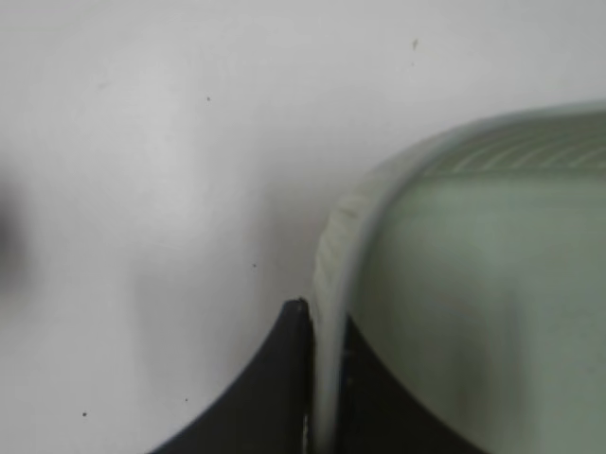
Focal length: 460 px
### The point at (x=530, y=424) or the point at (x=287, y=335), farther from camera? Reply in plain English.
Between the point at (x=530, y=424) and the point at (x=287, y=335), the more distant from the lens is the point at (x=530, y=424).

### What depth does the camera see the point at (x=466, y=328) at? Reply in plain English.
The z-distance from the camera to the point at (x=466, y=328) is 16.8 cm.

### How far does the point at (x=153, y=406) lie from the point of view of this shot? Reply in plain English.
The camera depth at the point at (x=153, y=406) is 19.4 cm.

### How much distance lies between the point at (x=466, y=328) and the point at (x=48, y=130), point to point? Reply in plain English.
The 3D distance between the point at (x=466, y=328) and the point at (x=48, y=130) comes to 17.4 cm.

